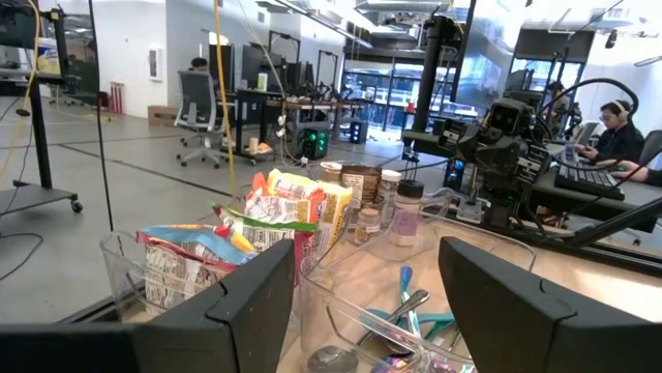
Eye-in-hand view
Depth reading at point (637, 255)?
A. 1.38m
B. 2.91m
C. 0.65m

C.

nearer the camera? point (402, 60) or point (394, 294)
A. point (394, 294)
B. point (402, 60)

A.

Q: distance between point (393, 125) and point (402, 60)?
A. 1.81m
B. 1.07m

B.

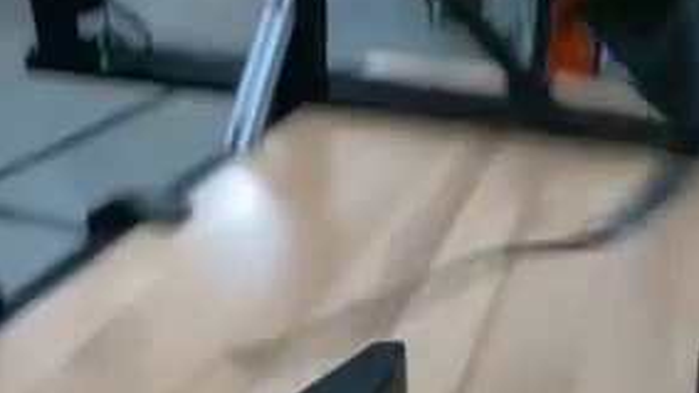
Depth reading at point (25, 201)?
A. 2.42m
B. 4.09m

A.

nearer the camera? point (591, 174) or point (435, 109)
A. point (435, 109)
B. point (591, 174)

B.

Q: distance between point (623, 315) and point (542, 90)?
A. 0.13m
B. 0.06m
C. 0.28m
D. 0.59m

C.

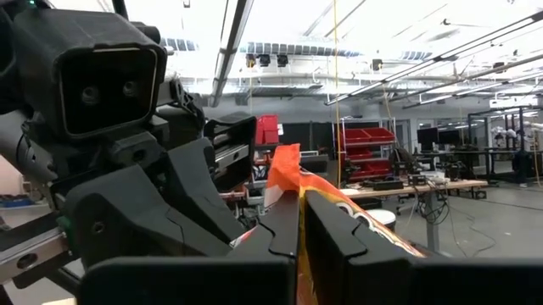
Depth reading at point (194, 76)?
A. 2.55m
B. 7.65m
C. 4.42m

C.

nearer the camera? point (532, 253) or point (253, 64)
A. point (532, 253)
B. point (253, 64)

A.

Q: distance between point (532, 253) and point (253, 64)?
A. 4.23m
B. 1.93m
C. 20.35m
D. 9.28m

A.

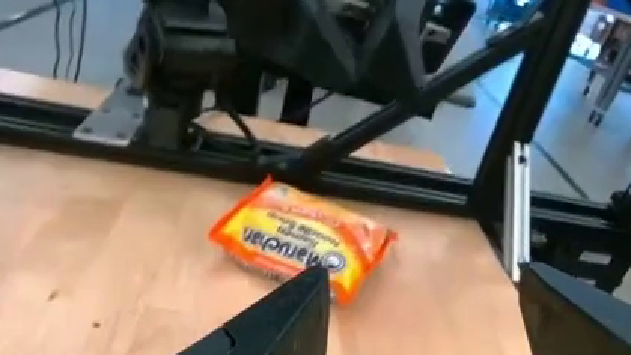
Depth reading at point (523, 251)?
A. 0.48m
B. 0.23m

A.

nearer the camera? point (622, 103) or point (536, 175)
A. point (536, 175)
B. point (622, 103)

A.

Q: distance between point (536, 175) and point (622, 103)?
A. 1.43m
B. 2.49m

B.

